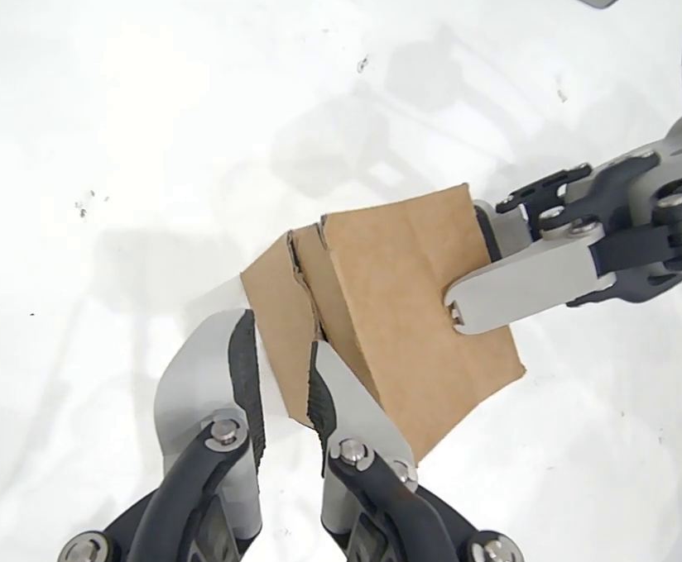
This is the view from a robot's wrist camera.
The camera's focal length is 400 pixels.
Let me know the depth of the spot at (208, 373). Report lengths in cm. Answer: 9.1 cm.
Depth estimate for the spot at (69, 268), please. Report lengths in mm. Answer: 171 mm.
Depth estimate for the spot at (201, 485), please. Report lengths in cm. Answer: 6.8 cm.
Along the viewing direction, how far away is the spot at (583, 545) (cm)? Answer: 27.4 cm.
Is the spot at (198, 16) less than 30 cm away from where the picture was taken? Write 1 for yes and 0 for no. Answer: 1
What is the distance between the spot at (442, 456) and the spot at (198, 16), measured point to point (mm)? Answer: 281 mm.
